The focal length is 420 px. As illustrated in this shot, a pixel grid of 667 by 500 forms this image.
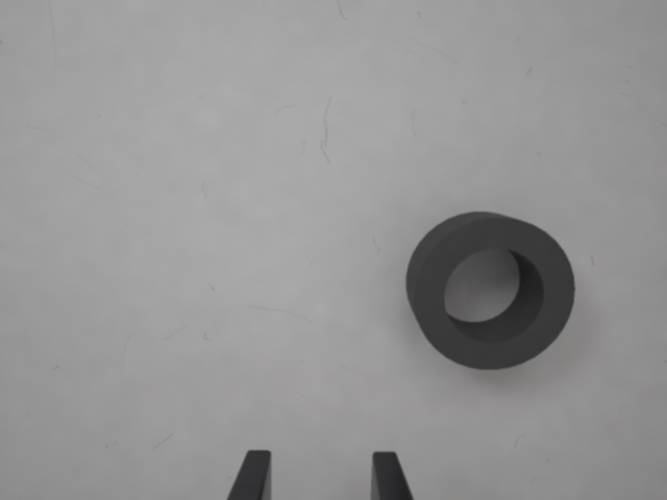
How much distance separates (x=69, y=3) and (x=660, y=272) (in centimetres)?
22.7

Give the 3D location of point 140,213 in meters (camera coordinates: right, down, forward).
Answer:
(-0.071, -0.014, 0.153)

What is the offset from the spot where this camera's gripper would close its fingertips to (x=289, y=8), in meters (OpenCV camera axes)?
(-0.011, -0.151, 0.010)

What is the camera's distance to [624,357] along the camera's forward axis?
0.158m

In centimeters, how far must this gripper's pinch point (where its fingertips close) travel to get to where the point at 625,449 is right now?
12.6

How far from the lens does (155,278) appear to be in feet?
0.516

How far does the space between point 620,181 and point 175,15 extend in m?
0.163

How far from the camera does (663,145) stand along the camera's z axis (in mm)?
143

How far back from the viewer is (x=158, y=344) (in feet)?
0.533

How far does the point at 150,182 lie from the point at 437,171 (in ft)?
0.337

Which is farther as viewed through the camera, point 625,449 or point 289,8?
point 625,449

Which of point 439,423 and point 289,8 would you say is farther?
point 439,423

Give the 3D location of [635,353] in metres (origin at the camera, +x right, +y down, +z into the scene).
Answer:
(0.114, 0.039, 0.158)

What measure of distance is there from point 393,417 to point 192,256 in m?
0.100

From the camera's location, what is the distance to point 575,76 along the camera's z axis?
140mm

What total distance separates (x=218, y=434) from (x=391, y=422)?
70 millimetres

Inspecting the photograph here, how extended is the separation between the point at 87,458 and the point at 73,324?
5.9cm

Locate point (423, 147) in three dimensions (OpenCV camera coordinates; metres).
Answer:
(0.031, -0.036, 0.145)

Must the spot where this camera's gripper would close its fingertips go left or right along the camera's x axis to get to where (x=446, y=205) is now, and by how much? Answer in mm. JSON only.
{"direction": "right", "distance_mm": 44}

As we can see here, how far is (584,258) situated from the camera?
15.1cm

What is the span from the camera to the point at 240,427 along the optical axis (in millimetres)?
168

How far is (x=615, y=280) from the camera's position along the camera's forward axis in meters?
0.153

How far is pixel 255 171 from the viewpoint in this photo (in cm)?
14.9
